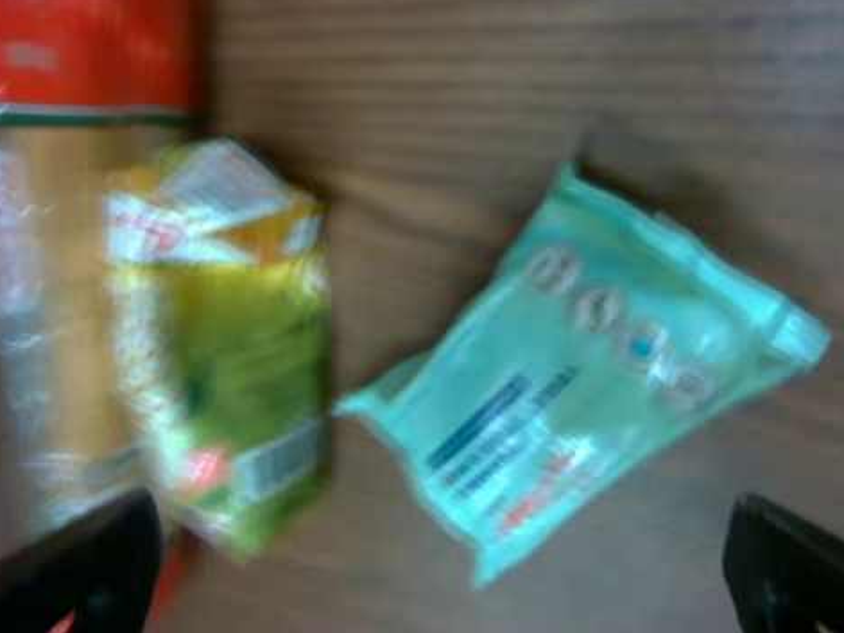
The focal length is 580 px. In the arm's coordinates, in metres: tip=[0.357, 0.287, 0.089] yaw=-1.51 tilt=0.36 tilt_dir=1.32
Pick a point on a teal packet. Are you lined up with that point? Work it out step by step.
Teal packet: at (592, 377)
Spot straight below the gripper: (526, 365)
Offset right in the picture ≈ 0.017 m
Offset up in the picture ≈ -0.001 m
Picture right, in the arm's axes = (cos(yaw), sin(yaw)) = (cos(-1.51), sin(-1.51)) = (0.061, -0.998)
Picture up, in the arm's axes = (-sin(yaw), cos(yaw)) = (0.998, 0.061)
Move = offset right × picture right + offset up × picture up = 0.017 × (0.061, -0.998) + (-0.001) × (0.998, 0.061) = (0.000, -0.017) m
Goal = tip + move = (0.357, 0.287) + (0.000, -0.017) = (0.357, 0.270) m
Length of the move = √(0.000² + (-0.017)²) = 0.017 m
Lined up (within 0.02 m)? 0.017 < 0.02, so yes
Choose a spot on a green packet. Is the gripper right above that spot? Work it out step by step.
Green packet: at (223, 364)
Spot straight below the gripper: (526, 365)
Offset right in the picture ≈ -0.097 m
Offset up in the picture ≈ -0.012 m
Picture right, in the arm's axes = (cos(yaw), sin(yaw)) = (cos(-1.51), sin(-1.51)) = (0.061, -0.998)
Picture up, in the arm's axes = (-sin(yaw), cos(yaw)) = (0.998, 0.061)
Move = offset right × picture right + offset up × picture up = -0.097 × (0.061, -0.998) + (-0.012) × (0.998, 0.061) = (-0.018, 0.096) m
Goal = tip + move = (0.357, 0.287) + (-0.018, 0.096) = (0.339, 0.383) m
Length of the move = √((-0.018)² + 0.096²) = 0.098 m
Lined up (within 0.02 m)? 0.098 ≥ 0.02, so no
